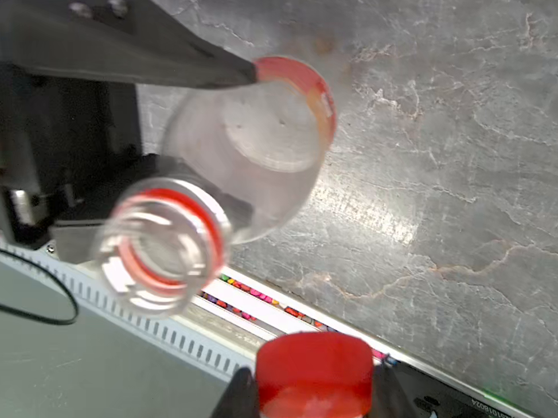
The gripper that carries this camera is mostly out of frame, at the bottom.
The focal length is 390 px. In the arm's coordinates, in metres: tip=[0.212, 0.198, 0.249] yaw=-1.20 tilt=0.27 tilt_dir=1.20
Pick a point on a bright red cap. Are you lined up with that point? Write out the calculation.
Bright red cap: at (312, 367)
Where the gripper would land: (311, 393)
Offset right in the picture ≈ 0.001 m
Offset up in the picture ≈ 0.011 m
Picture right, in the arm's axes = (cos(yaw), sin(yaw)) = (cos(-1.20), sin(-1.20)) = (0.362, -0.932)
Picture up, in the arm's axes = (-sin(yaw), cos(yaw)) = (0.932, 0.362)
Move = offset right × picture right + offset up × picture up = 0.001 × (0.362, -0.932) + 0.011 × (0.932, 0.362) = (0.011, 0.003) m
New position = tip + move = (0.212, 0.198) + (0.011, 0.003) = (0.223, 0.201) m
Distance to move = √(0.011² + 0.003²) = 0.011 m
Lined up (within 0.02 m)? 0.011 < 0.02, so yes
